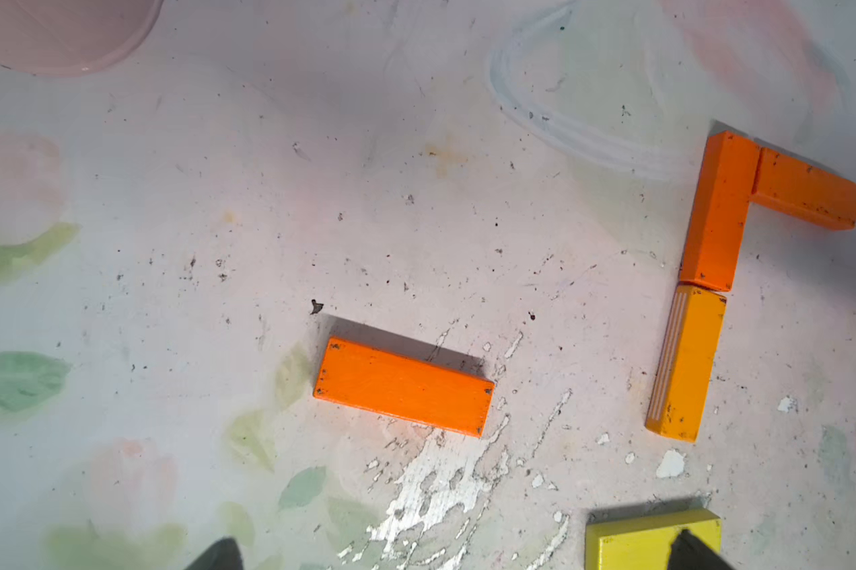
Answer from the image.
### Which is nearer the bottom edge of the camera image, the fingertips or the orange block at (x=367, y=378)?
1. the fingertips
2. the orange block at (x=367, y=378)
1. the fingertips

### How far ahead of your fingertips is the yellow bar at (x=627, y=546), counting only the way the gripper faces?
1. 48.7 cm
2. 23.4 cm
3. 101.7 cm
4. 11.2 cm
4. 11.2 cm

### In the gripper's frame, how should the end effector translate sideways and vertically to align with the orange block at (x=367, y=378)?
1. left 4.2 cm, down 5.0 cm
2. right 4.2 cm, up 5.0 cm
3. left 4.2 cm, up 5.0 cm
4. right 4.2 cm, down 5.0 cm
1. left 4.2 cm, down 5.0 cm

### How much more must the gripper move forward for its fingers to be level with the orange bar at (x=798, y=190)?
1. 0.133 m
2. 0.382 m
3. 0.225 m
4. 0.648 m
3. 0.225 m

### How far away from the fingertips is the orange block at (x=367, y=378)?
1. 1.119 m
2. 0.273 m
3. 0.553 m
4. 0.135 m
4. 0.135 m

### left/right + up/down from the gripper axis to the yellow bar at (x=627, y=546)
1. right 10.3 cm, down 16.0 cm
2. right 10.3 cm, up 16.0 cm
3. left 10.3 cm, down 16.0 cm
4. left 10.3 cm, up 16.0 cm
1. right 10.3 cm, down 16.0 cm

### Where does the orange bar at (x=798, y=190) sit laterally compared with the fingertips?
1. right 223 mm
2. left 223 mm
1. right 223 mm

